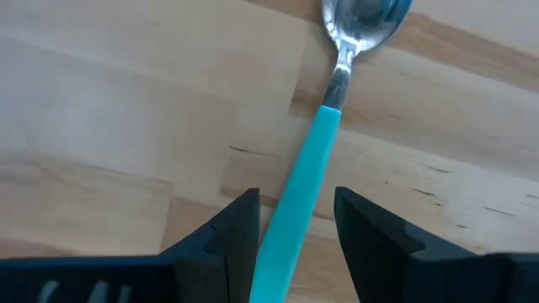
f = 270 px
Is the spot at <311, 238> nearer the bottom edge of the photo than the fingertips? Yes.
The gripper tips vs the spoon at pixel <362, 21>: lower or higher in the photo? The gripper tips are lower in the photo.
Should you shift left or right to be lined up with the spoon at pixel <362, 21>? Right, that's it.
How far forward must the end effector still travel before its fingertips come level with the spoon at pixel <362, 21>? 4.3 cm in the pointing direction.
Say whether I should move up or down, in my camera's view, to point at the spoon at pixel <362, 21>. Go up to aim at the spoon at pixel <362, 21>.
